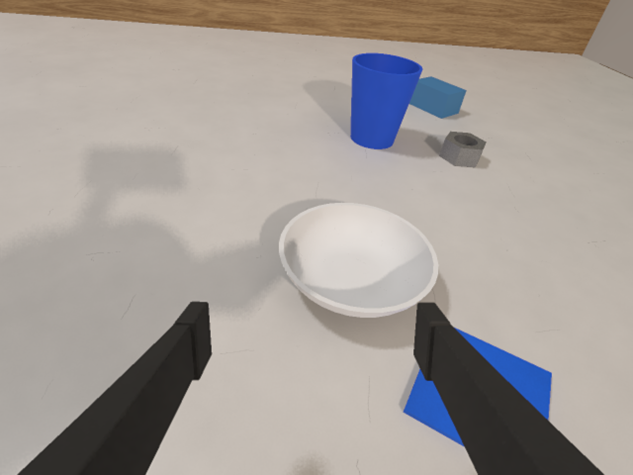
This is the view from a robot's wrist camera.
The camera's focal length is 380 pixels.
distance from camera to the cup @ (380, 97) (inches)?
The depth is 14.1 inches.

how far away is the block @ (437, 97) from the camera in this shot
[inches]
18.7 inches, roughly.

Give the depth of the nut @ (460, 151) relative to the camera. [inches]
Depth: 14.9 inches.

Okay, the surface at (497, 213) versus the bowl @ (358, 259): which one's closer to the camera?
The bowl @ (358, 259) is nearer the lens.

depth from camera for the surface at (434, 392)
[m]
Roughly 0.192 meters from the viewpoint.

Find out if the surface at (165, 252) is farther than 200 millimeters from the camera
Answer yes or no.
Yes

